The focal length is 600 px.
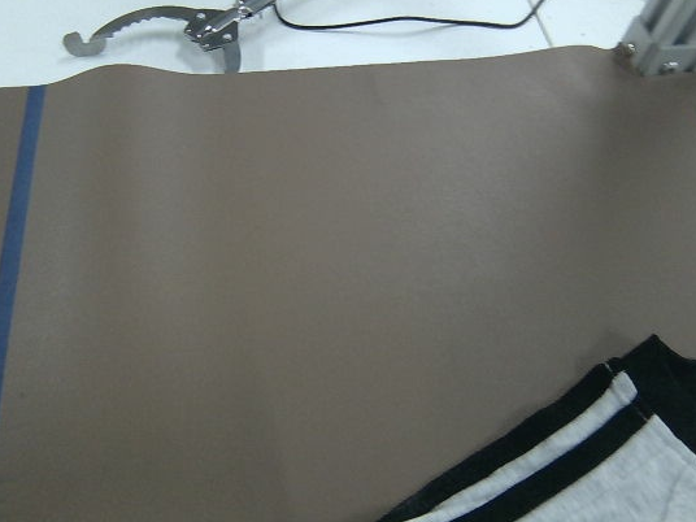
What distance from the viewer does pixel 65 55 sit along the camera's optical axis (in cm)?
51.5

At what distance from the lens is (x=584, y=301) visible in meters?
0.302

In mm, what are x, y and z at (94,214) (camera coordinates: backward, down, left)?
(-306, -24, 130)

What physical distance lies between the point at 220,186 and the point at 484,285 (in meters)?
0.148

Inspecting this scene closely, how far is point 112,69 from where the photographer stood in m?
0.349

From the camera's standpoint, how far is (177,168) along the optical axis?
326 mm

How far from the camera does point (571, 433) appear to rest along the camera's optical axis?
25.9 cm

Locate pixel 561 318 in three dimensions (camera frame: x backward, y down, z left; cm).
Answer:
(-29.6, 2.8, -10.3)

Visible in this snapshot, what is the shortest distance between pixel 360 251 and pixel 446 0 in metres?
0.390

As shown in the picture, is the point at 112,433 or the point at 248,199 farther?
the point at 248,199

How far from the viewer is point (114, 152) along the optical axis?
327 mm

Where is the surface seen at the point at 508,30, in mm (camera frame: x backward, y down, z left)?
(-576, -219, -152)

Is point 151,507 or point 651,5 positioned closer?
point 151,507

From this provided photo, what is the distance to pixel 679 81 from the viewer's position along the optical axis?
390mm

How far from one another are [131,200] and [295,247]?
90mm

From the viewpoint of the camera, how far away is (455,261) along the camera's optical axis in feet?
1.013

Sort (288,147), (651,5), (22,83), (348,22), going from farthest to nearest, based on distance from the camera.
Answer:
(348,22)
(22,83)
(651,5)
(288,147)

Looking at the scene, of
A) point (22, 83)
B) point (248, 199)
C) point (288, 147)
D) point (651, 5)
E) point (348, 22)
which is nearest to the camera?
point (248, 199)

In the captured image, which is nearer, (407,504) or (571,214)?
(407,504)

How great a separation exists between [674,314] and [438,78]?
19.1 centimetres

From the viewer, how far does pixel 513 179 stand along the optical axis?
1.115 feet

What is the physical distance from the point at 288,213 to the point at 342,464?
13.0 centimetres

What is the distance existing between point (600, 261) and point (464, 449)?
4.97 inches
